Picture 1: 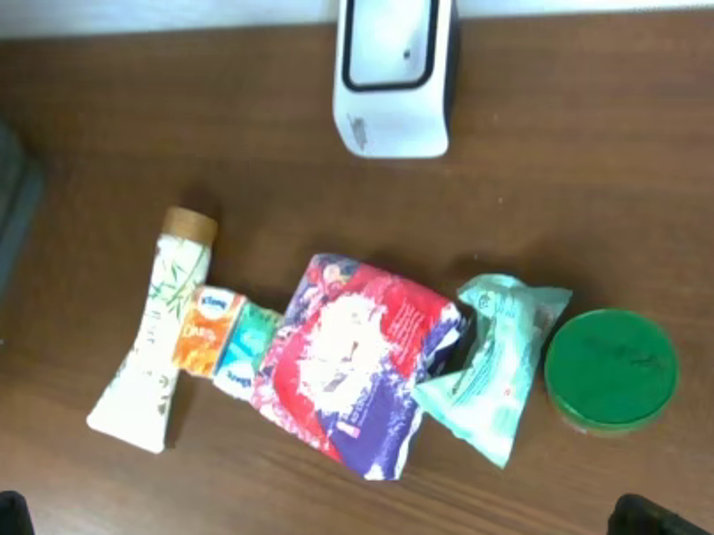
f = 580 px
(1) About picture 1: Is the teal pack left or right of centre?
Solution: right
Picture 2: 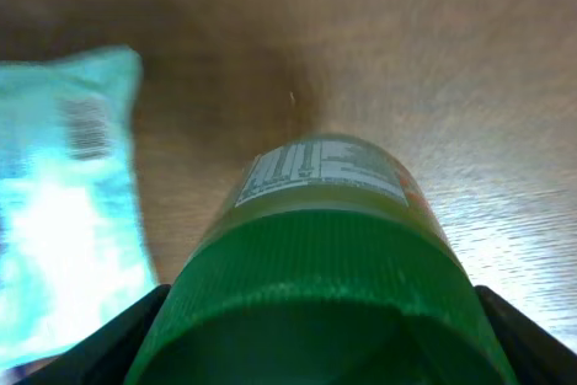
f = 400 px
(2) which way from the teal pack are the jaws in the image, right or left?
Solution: right
